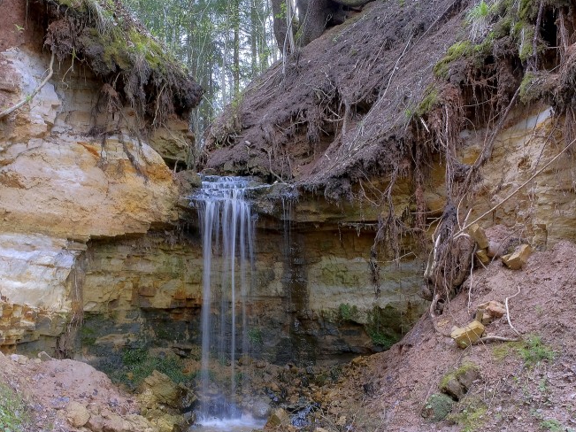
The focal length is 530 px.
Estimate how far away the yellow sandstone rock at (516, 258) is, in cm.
576.6
